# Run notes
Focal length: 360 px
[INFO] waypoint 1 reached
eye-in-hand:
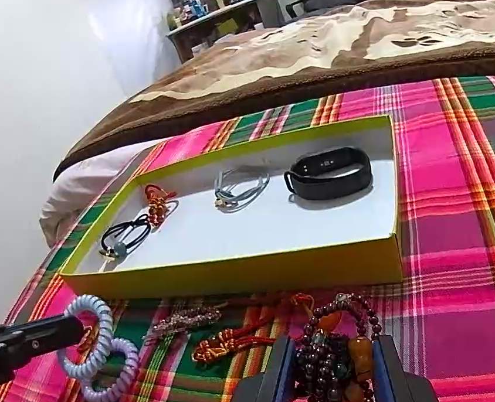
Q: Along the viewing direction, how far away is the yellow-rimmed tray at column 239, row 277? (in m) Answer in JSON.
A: {"result_m": 0.208}
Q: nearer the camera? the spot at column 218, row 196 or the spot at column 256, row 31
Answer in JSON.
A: {"result": "spot at column 218, row 196"}
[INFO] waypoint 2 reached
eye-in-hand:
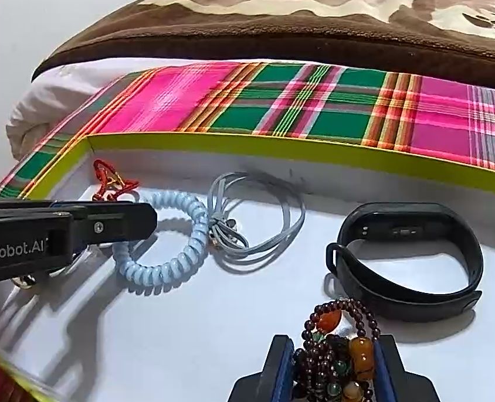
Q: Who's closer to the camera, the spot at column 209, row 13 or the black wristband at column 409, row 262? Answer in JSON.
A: {"result": "black wristband at column 409, row 262"}
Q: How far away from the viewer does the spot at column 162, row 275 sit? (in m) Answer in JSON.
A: {"result_m": 0.166}
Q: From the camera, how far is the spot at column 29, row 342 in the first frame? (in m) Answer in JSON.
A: {"result_m": 0.174}
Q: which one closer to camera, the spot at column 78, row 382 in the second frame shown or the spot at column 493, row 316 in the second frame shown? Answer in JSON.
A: {"result": "spot at column 493, row 316 in the second frame shown"}
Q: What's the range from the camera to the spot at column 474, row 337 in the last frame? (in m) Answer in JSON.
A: {"result_m": 0.114}
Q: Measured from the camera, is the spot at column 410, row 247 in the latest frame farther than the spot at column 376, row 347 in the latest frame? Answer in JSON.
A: {"result": true}
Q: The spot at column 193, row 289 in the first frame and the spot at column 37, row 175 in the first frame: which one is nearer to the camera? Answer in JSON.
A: {"result": "spot at column 193, row 289 in the first frame"}
